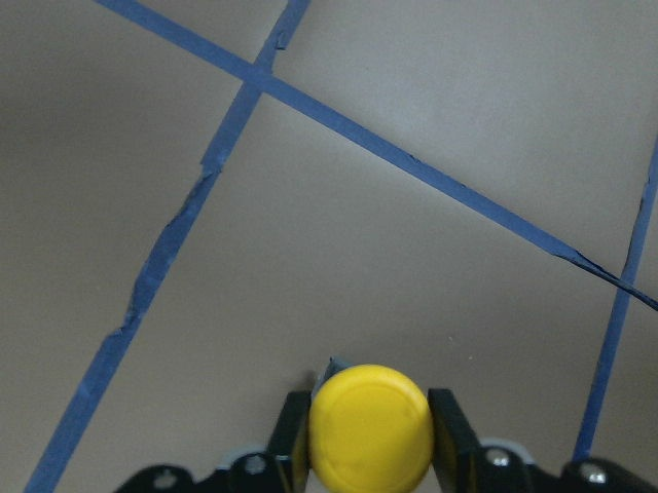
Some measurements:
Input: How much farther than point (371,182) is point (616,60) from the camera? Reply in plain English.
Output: Approximately 6.1 cm.
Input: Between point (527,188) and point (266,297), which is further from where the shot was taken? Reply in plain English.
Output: It's point (527,188).
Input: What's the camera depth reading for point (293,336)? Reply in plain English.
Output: Estimated at 21.8 cm.
